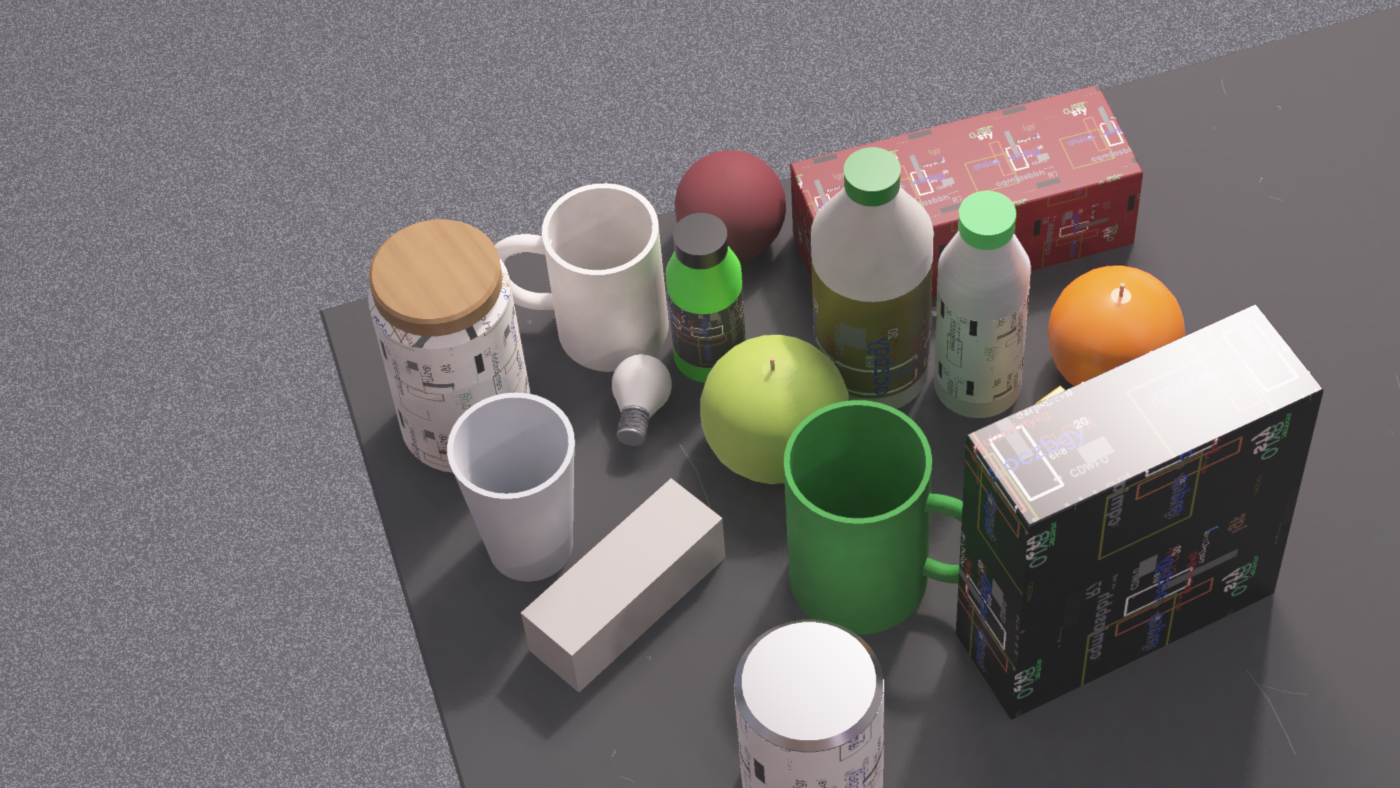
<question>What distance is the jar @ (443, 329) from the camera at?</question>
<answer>1.40 meters or so.</answer>
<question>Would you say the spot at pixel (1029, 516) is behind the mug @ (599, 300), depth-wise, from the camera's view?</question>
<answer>Nope.</answer>
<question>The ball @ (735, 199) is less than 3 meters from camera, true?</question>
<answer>Yep.</answer>
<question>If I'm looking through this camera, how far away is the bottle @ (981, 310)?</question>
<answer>The bottle @ (981, 310) sits about 1.43 meters away.</answer>
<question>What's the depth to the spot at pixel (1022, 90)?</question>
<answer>Approximately 2.85 meters.</answer>
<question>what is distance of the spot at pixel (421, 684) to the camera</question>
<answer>Roughly 2.47 meters.</answer>
